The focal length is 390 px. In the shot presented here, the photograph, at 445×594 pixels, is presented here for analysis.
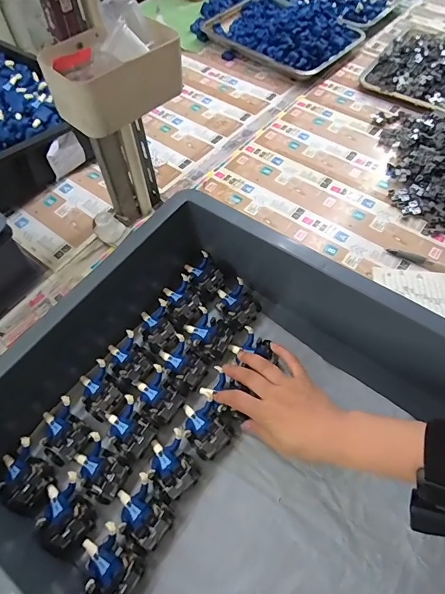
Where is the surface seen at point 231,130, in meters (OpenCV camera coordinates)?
(0.019, -0.339, 0.791)

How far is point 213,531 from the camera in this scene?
0.410m

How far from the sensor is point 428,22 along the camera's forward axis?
3.212 feet

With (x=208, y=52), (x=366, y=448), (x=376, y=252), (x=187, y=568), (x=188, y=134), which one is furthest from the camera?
(x=208, y=52)

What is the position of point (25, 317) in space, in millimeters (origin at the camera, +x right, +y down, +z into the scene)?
(-279, 29, 560)

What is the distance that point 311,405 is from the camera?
1.300ft

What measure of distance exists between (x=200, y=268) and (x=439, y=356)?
1.040 ft

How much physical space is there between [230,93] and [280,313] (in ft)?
1.909

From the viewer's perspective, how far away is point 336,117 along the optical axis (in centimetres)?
79.6

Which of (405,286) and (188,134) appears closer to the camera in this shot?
(405,286)

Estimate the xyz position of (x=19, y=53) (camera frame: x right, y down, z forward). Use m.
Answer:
(-0.415, -0.497, 0.797)

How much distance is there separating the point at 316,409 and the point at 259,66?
2.653 feet

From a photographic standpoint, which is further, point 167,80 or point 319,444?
point 167,80

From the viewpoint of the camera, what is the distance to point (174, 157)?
749 millimetres

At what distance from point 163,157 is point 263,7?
0.574 metres

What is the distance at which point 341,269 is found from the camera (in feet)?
1.388

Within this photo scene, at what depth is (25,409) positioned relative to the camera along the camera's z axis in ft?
1.528

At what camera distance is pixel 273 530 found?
0.406 meters

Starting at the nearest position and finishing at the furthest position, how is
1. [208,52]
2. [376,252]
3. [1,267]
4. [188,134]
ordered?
[1,267], [376,252], [188,134], [208,52]

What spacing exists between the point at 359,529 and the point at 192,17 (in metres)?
1.185

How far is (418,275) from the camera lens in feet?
1.901

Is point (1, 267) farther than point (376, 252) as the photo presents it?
No

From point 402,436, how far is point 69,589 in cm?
34.2
